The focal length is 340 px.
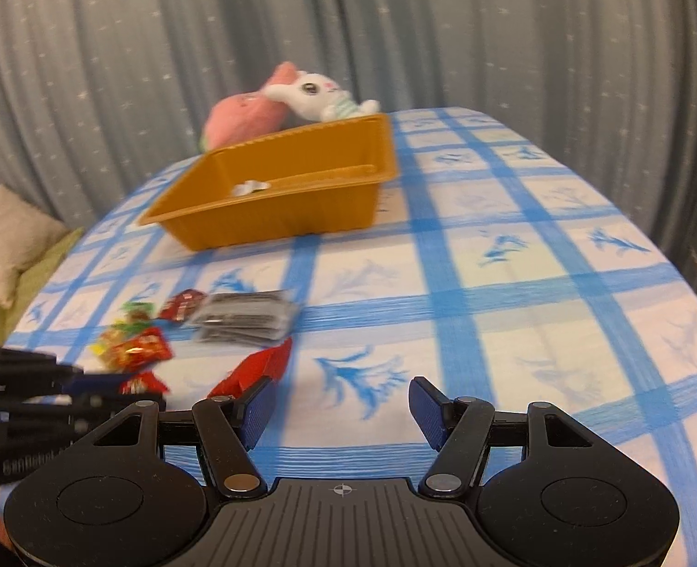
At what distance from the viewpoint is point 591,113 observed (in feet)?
2.445

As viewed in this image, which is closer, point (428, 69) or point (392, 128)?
point (392, 128)

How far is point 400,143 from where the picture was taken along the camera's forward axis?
52.4 centimetres

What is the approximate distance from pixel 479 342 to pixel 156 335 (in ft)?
0.790

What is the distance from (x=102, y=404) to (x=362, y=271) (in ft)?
0.690

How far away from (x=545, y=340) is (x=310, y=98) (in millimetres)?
515

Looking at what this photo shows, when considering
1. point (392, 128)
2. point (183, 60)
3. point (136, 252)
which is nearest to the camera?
point (136, 252)

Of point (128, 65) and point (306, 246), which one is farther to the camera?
point (128, 65)

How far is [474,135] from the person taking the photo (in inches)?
20.31

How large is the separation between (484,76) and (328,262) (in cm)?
75.4

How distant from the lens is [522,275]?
0.238 metres

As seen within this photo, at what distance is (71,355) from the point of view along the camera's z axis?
26.0 cm

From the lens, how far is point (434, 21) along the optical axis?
2.097ft

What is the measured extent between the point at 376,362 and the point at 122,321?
240mm

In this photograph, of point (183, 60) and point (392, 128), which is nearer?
point (392, 128)

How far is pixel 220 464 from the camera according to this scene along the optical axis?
0.195ft

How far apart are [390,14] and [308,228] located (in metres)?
0.614

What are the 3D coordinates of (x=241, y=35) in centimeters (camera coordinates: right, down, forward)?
(-27.2, -65.2, 69.5)

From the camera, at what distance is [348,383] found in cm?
19.5

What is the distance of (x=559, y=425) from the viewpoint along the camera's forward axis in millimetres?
72

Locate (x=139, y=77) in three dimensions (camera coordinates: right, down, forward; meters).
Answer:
(-0.563, -0.574, 0.686)

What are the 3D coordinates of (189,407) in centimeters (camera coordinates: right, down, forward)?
(-10.4, 8.0, 19.8)

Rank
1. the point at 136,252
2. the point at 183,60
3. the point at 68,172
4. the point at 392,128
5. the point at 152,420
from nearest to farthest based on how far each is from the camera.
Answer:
the point at 152,420 < the point at 136,252 < the point at 392,128 < the point at 183,60 < the point at 68,172
